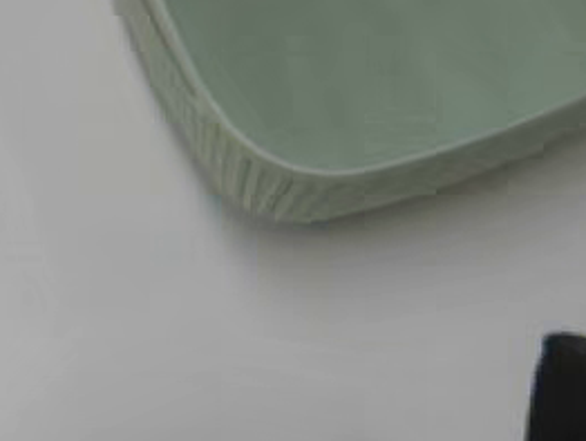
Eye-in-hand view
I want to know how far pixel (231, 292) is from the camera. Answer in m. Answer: Roughly 0.367 m from the viewpoint.
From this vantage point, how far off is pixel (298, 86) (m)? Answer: It's about 0.395 m away.
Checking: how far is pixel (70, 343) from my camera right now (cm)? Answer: 34.7 cm.
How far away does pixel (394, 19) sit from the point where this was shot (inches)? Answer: It's roughly 16.3 in from the lens.
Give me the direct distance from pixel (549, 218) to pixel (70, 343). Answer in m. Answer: 0.176 m or so.
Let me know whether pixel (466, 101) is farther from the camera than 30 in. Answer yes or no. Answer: No
